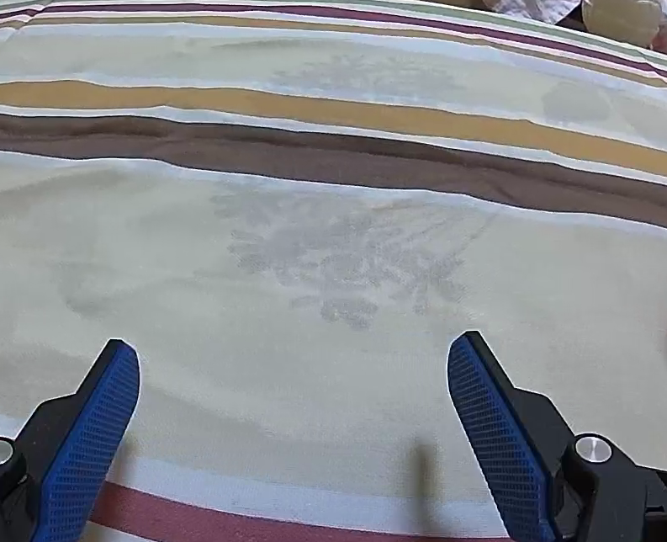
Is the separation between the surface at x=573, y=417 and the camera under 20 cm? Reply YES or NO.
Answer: YES
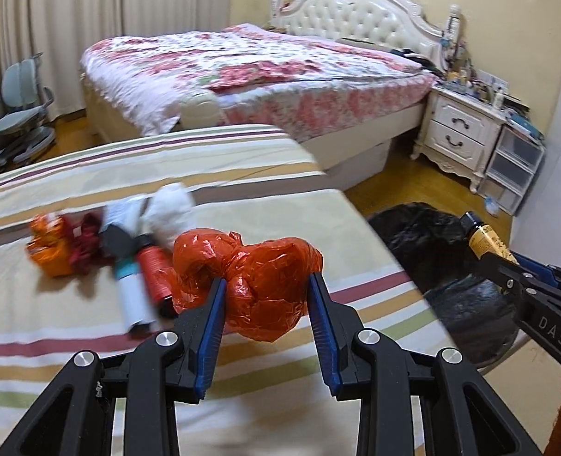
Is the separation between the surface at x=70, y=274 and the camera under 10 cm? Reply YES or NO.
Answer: NO
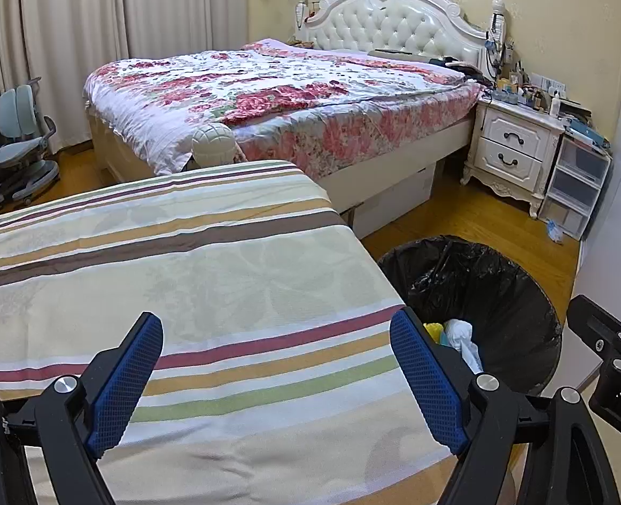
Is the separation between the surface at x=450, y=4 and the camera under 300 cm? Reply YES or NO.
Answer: YES
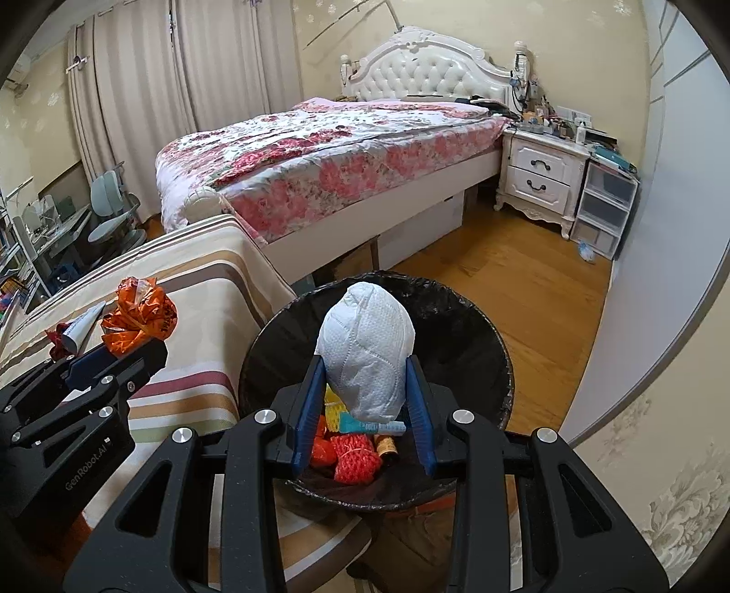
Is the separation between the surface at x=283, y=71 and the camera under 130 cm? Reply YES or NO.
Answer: NO
